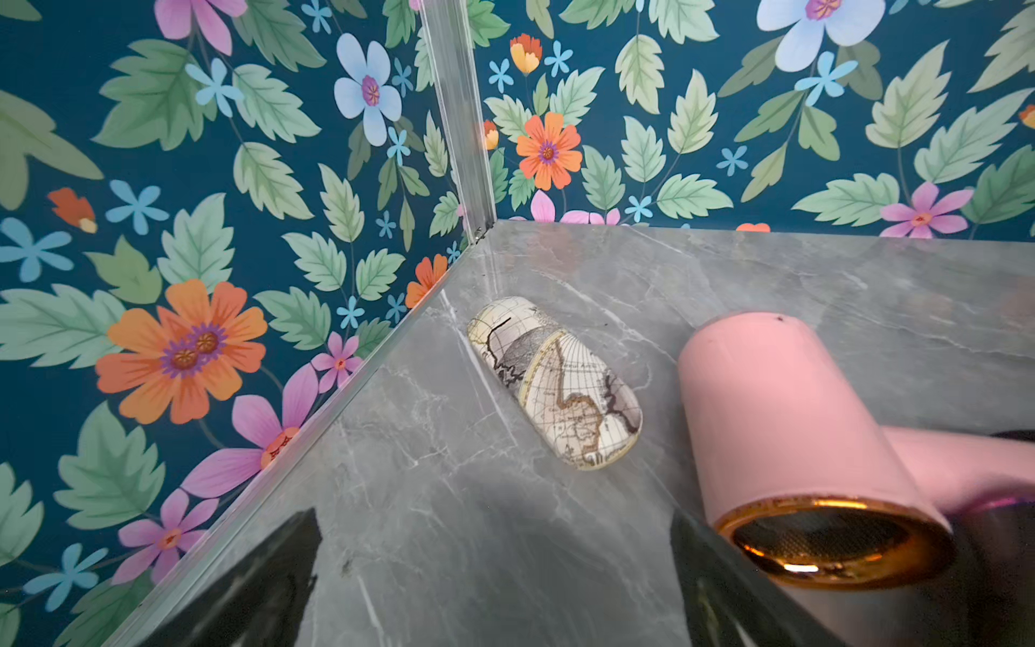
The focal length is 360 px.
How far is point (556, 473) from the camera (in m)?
0.23
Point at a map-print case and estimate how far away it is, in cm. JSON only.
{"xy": [554, 384], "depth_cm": 23.4}
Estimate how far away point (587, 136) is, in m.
0.45
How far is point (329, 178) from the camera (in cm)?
34.9
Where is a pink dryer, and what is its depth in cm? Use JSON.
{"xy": [784, 425], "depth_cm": 15.4}
